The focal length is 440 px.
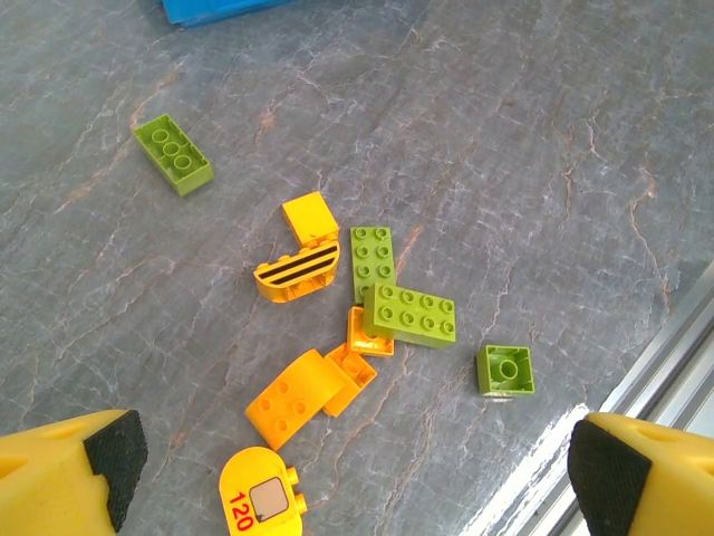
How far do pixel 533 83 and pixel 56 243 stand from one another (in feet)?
1.511

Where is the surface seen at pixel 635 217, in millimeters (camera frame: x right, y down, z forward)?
(256, -47, 392)

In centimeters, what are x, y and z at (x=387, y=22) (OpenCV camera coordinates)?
(3.8, -26.1, 46.2)

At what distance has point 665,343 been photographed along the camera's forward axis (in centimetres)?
34.6

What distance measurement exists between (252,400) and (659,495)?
262 millimetres

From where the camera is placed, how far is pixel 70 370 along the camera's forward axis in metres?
0.292

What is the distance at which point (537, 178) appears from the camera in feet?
1.306

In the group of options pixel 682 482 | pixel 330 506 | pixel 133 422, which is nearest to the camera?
pixel 682 482

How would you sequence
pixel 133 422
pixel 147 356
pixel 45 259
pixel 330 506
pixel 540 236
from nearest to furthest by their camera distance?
pixel 133 422
pixel 330 506
pixel 147 356
pixel 45 259
pixel 540 236

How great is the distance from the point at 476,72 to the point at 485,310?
25.8 centimetres

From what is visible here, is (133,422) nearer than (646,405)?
Yes

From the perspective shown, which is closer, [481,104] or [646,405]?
[646,405]

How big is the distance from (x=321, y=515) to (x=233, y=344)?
126mm

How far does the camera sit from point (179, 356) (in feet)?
0.995

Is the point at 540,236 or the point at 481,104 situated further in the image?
the point at 481,104

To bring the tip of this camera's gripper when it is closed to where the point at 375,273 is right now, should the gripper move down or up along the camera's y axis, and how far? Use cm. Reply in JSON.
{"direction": "up", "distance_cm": 3.2}

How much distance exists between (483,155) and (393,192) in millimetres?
98

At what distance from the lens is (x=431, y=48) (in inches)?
17.84

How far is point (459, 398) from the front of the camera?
1.023 feet

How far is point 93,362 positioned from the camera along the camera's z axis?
0.296m

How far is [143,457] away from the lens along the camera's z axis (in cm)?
9.6

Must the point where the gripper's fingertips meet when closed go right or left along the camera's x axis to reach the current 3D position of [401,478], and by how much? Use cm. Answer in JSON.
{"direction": "right", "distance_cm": 3.1}

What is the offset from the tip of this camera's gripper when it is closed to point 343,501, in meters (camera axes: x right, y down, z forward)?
(-0.007, 0.114, 0.184)

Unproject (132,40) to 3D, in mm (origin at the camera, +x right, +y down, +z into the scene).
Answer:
(-210, -218, 416)

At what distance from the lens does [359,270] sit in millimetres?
329

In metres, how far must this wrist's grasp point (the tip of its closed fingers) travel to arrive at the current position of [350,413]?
0.216

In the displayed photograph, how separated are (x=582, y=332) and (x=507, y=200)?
12.6 centimetres
